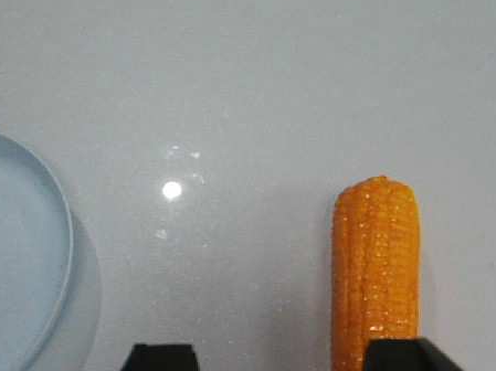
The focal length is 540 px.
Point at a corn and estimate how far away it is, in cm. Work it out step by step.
Location: (375, 222)
Edges: (331, 321), (417, 322)
Apparent size = √((417 − 331)² + (322 − 321)²) = 86 px
Real size ≈ 3.9 cm
Distance from the camera = focal length × real size ÷ apparent size = 540 × 3.9 ÷ 86 = 24.5 cm
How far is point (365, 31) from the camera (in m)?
0.37
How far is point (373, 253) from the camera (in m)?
0.26
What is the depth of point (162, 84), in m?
0.36
